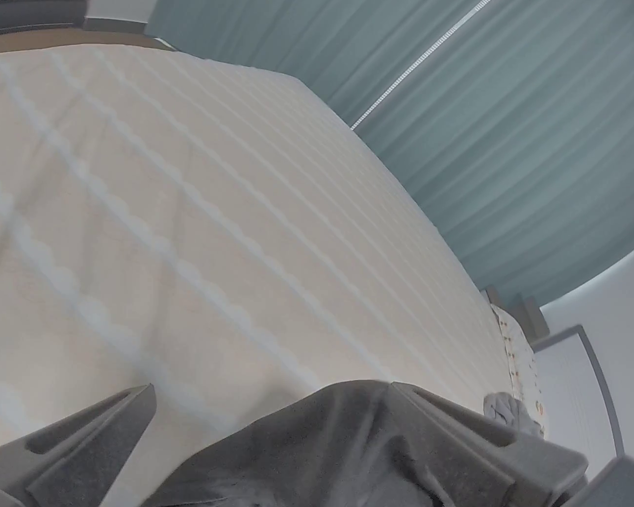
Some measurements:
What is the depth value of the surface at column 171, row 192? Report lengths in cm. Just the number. 21.4
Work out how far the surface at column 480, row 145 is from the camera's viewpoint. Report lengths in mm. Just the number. 1178
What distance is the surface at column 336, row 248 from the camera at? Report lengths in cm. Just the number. 37.1
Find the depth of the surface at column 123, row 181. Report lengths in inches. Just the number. 7.1
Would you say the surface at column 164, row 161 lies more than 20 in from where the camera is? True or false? False
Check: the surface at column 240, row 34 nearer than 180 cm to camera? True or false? True
